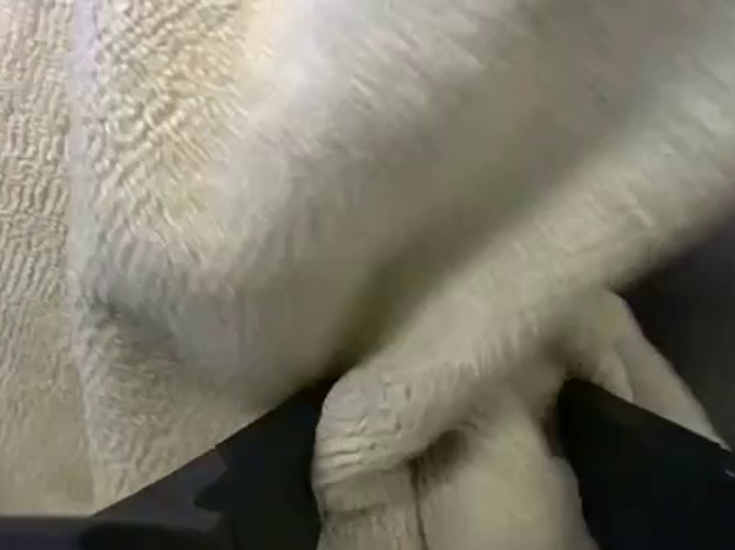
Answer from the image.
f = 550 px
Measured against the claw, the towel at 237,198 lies left.
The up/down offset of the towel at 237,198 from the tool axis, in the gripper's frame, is 4.2 cm up.
